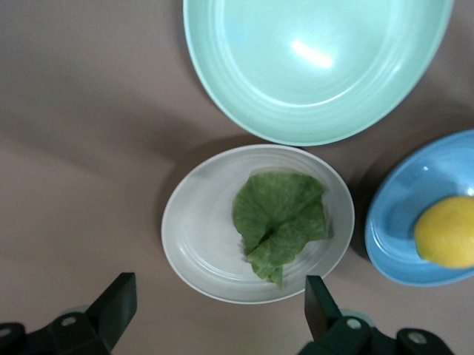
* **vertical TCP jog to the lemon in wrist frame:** 0.5 centimeters up
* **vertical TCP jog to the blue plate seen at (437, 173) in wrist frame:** 5.8 centimeters up
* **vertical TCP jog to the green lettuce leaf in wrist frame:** 2.3 centimeters up
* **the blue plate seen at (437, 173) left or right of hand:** Right
